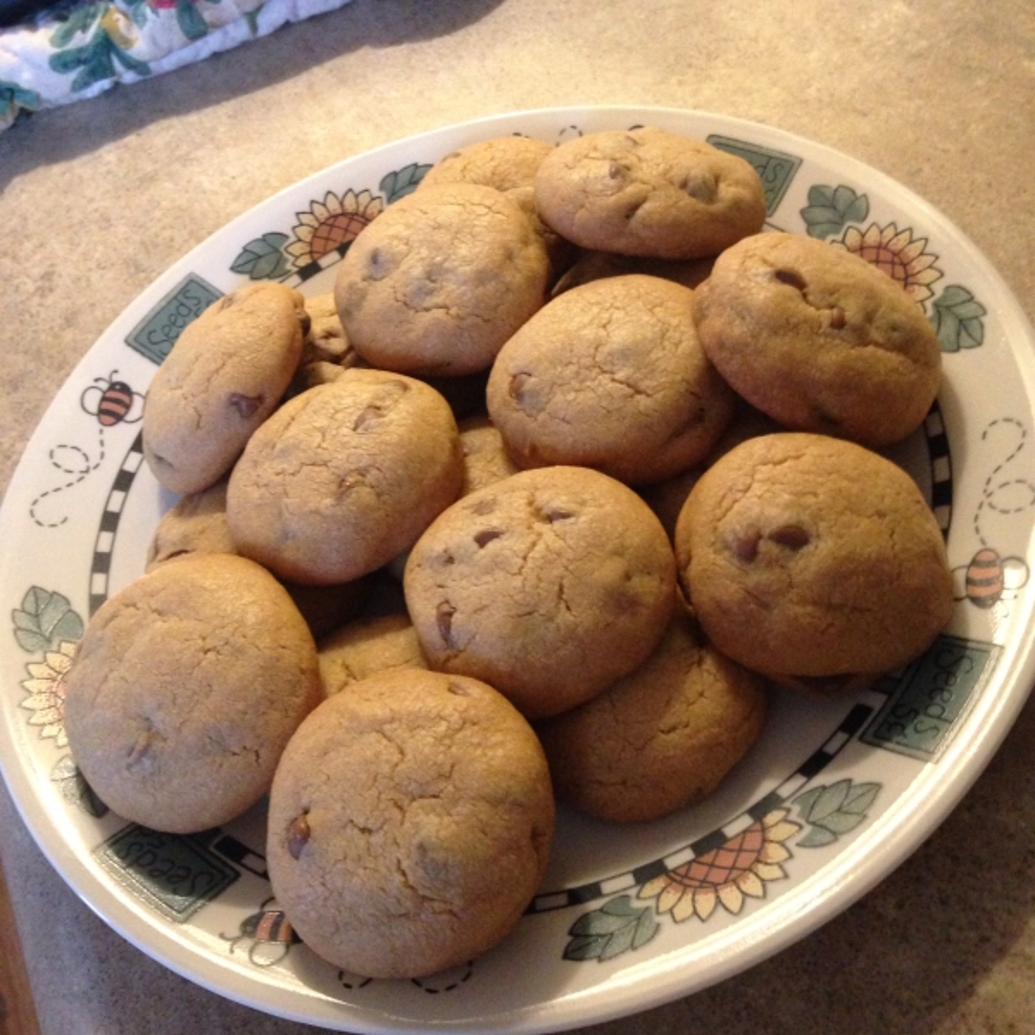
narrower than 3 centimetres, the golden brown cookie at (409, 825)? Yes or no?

no

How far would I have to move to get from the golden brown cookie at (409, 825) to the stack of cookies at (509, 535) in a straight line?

6.8 centimetres

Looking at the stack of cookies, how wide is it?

20.9 centimetres

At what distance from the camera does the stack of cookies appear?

33.0 centimetres

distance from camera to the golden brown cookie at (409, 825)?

30.2 centimetres

